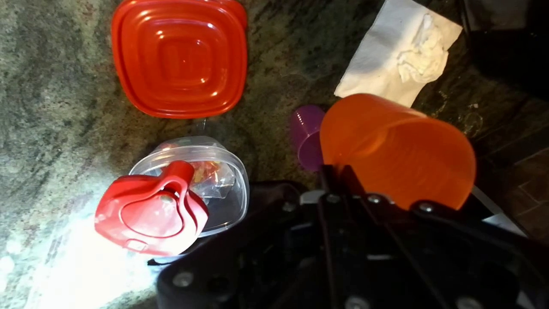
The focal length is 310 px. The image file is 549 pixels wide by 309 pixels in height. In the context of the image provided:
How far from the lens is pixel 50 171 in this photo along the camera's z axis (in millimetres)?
458

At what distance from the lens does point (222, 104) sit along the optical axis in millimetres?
444

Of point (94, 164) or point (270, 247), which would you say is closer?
point (270, 247)

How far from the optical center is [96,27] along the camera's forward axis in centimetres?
35.7

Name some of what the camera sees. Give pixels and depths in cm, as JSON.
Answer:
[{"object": "red cover", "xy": [152, 214], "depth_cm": 40.6}, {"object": "flat red lid", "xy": [182, 60], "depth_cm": 39.8}, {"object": "purple cup", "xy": [305, 128], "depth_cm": 43.9}]

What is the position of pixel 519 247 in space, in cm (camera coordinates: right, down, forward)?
(7.5, 2.9, 9.8)

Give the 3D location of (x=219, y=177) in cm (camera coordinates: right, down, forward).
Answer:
(-8.6, 3.2, 46.9)

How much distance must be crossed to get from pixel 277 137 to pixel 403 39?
0.774 feet

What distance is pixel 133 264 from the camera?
0.633 meters

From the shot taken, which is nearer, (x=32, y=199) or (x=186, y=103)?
(x=186, y=103)

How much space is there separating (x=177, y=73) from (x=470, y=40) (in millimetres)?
431

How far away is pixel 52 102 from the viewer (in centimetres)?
39.8

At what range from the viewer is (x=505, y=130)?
642mm

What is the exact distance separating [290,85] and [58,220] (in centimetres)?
43.7

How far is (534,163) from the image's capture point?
61.8cm

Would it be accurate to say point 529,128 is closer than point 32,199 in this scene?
No

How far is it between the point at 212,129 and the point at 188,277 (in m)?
0.406

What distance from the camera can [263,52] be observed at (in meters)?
0.422
